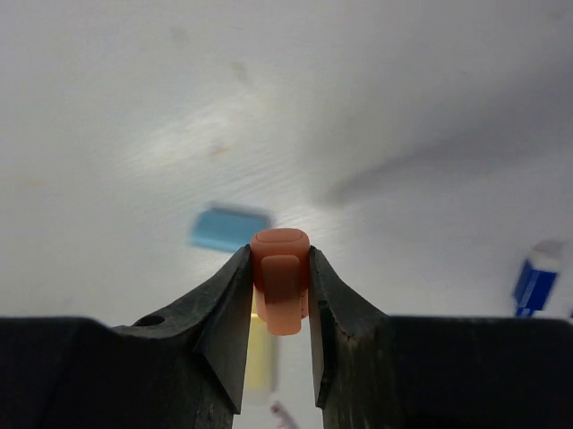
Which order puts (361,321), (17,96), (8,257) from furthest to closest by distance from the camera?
(8,257)
(17,96)
(361,321)

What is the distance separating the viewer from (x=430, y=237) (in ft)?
0.646

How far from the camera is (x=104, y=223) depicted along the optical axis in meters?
0.243

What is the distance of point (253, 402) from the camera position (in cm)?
27.7

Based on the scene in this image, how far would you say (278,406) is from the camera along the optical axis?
0.271 m

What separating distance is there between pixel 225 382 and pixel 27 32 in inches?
9.27

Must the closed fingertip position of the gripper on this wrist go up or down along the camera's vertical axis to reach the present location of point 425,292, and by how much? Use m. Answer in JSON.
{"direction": "down", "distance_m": 0.029}

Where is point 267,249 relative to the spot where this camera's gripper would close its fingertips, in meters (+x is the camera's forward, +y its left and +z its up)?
(-0.015, 0.005, 0.004)

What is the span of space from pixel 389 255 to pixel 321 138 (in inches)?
3.09

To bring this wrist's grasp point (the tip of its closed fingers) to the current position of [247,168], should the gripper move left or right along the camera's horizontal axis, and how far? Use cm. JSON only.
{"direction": "left", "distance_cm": 2.2}

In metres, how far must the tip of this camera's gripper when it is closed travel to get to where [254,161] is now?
0.074

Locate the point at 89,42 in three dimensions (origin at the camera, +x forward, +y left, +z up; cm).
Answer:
(19.8, 11.6, 9.7)

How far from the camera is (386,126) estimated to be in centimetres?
18.1

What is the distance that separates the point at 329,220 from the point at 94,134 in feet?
0.511

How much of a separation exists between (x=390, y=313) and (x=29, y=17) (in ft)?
0.908

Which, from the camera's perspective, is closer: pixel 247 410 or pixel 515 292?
pixel 515 292

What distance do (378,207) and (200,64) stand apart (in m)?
0.125

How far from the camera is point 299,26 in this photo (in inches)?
6.79

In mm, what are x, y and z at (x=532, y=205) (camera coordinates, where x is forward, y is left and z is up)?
(179, -122, 4)

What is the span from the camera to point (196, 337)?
0.211 feet

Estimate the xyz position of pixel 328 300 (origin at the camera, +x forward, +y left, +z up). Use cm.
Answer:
(8.9, -0.9, -2.2)

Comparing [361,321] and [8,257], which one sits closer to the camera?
[361,321]

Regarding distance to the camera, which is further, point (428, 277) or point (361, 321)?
point (428, 277)

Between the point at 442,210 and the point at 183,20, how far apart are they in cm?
17.1

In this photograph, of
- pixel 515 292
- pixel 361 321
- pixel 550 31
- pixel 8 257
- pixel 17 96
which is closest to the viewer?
pixel 361 321

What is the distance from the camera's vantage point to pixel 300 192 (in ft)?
0.669

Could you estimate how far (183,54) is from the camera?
0.622 feet
